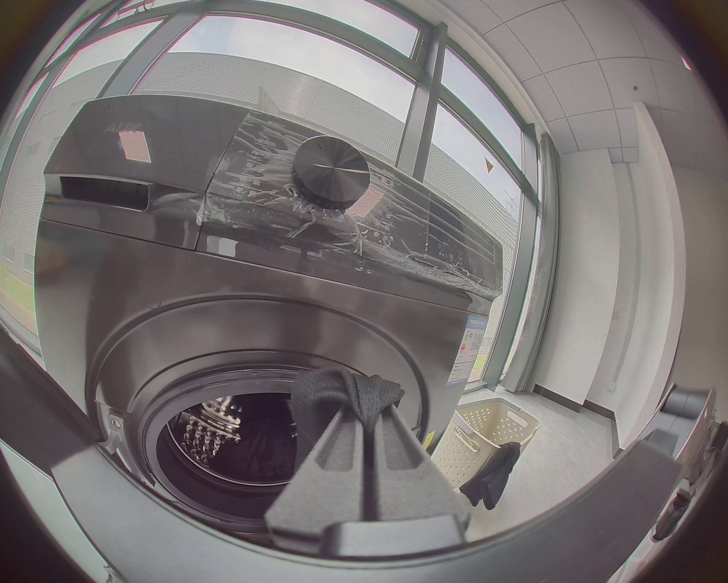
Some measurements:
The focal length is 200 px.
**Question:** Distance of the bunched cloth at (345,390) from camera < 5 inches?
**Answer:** Yes.

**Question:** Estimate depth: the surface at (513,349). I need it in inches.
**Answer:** About 62.5 inches.

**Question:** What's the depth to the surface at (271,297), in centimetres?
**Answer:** I'd estimate 13.9 centimetres.

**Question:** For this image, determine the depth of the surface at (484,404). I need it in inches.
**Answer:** Estimated at 27.6 inches.

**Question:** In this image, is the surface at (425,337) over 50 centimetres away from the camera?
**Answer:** No.

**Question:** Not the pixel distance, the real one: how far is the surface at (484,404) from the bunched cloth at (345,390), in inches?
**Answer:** Somewhere around 37.2 inches.

